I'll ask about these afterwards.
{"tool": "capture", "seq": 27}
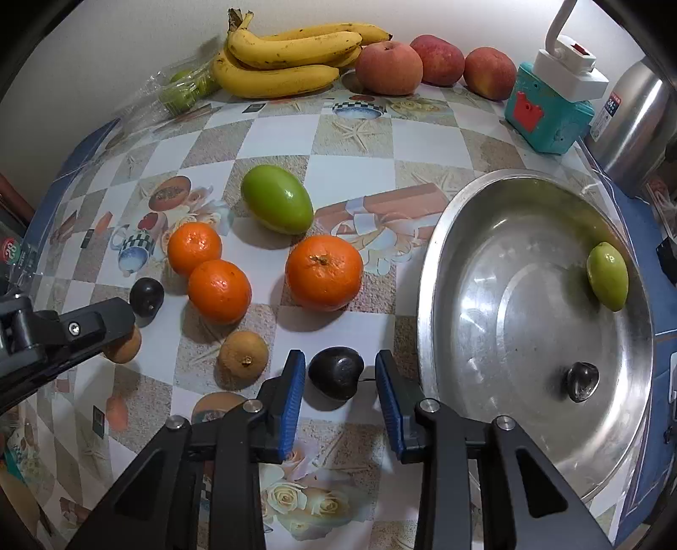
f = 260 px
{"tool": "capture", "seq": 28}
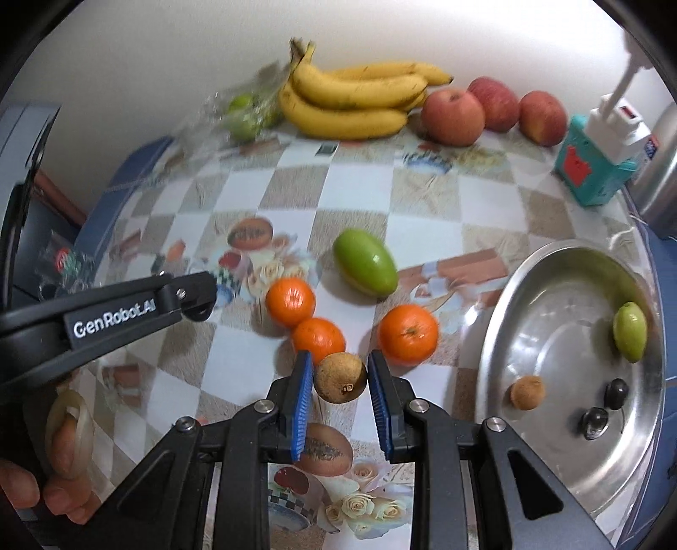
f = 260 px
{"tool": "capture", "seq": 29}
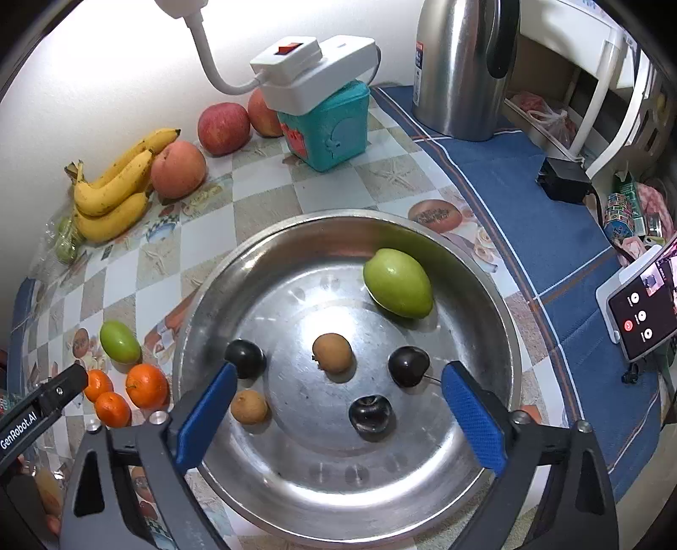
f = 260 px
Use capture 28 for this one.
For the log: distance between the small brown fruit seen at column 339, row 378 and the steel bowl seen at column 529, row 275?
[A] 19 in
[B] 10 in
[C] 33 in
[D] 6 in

[D]

